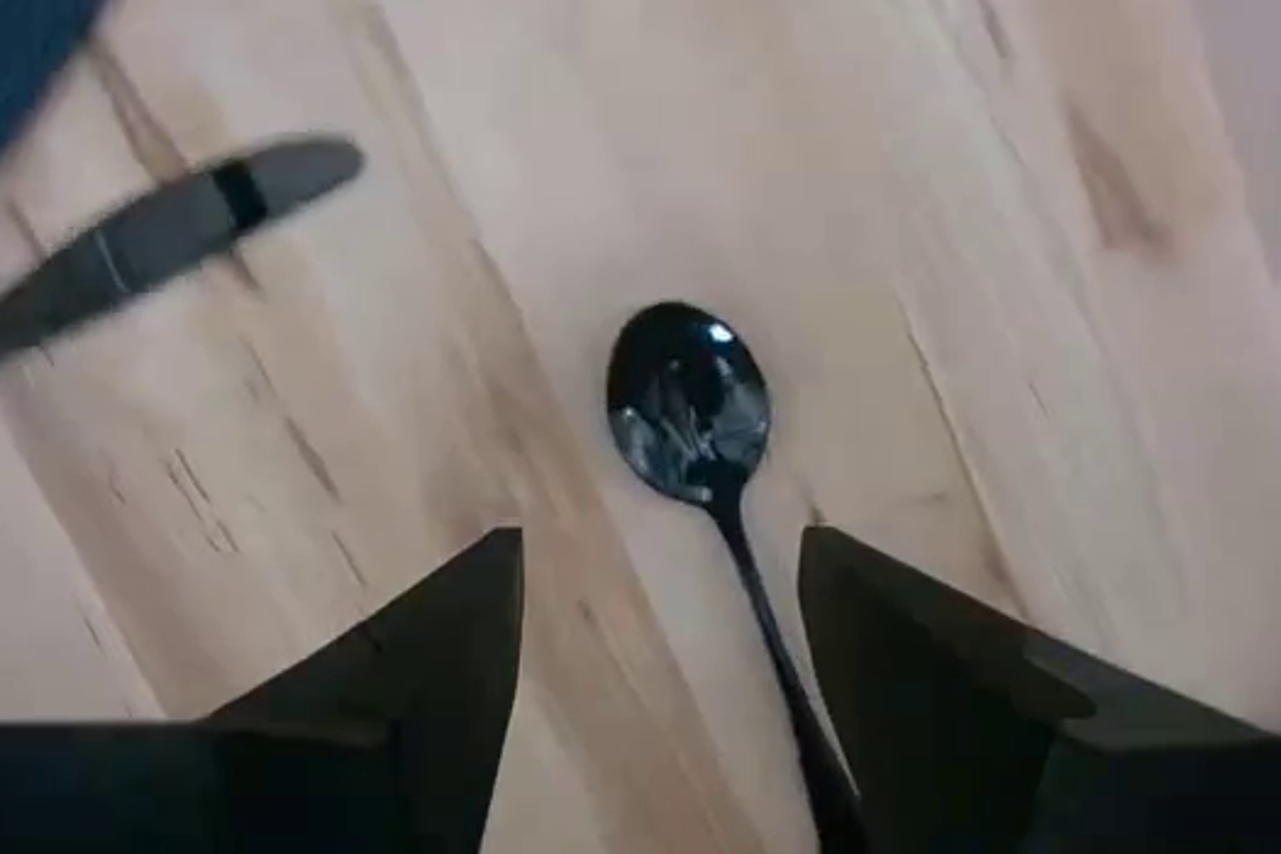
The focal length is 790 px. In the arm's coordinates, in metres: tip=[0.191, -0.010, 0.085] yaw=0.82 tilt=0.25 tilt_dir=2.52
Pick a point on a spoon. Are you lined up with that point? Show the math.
Spoon: at (708, 464)
Spot straight below the gripper: (639, 457)
Error right in the picture ≈ 0.017 m
Error up in the picture ≈ -0.002 m
Picture right, in the arm's axes = (cos(yaw), sin(yaw)) = (cos(0.82), sin(0.82)) = (0.682, 0.731)
Picture up, in the arm's axes = (-sin(yaw), cos(yaw)) = (-0.731, 0.682)
Move = error right × picture right + error up × picture up = 0.017 × (0.682, 0.731) + (-0.002) × (-0.731, 0.682) = (0.013, 0.011) m
Goal = tip + move = (0.191, -0.010) + (0.013, 0.011) = (0.204, 0.001) m
Length of the move = √(0.013² + 0.011²) = 0.017 m
Lined up (within 0.02 m)? 0.017 < 0.02, so yes
